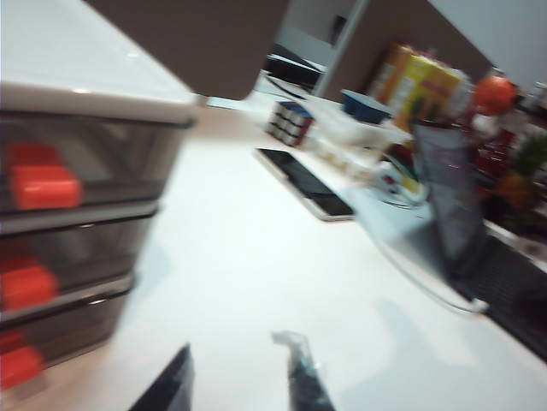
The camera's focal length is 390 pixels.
Operator check: the drawer at pixel (x=63, y=162) left or right of TCP? Left
gripper cam: up or down to line up with the drawer at pixel (x=63, y=162)? Up
By how much, and which way, is the phone at pixel (x=316, y=196) off to the side of the gripper? Right: 54 millimetres
How far in front of the tool tip does the phone at pixel (x=316, y=196) sit along the tool axis, ignoring sideways offset? 404 millimetres
distance camera the drawer at pixel (x=63, y=162) 145 millimetres
